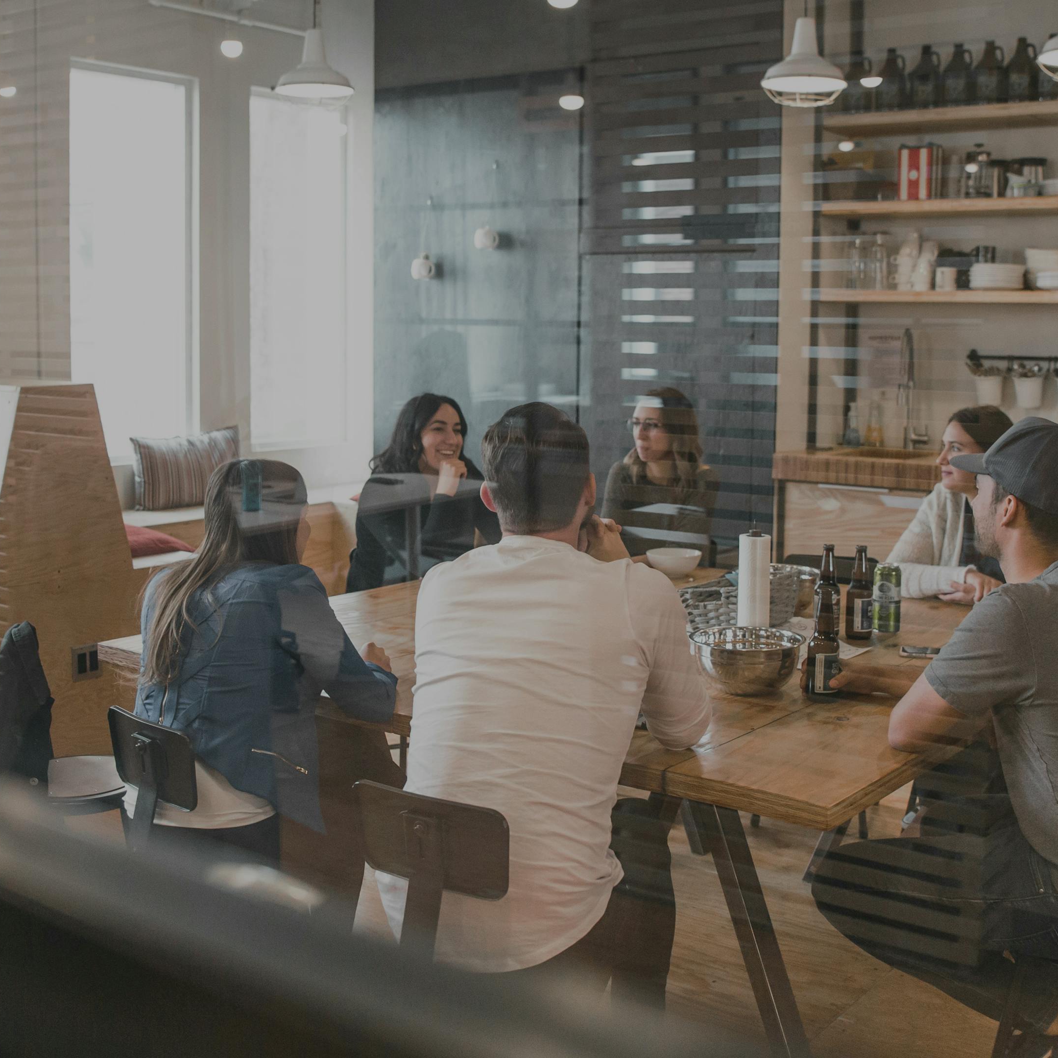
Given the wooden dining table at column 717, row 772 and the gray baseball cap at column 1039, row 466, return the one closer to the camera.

The gray baseball cap.

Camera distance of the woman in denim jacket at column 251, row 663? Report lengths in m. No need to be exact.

~3.47 m.

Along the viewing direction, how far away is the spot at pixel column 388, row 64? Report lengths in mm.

~2813 mm.

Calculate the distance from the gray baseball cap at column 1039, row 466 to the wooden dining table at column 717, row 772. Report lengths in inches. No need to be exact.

~36 in.

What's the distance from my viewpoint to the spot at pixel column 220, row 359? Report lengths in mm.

~3148 mm.

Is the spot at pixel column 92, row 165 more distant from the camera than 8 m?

Nope.

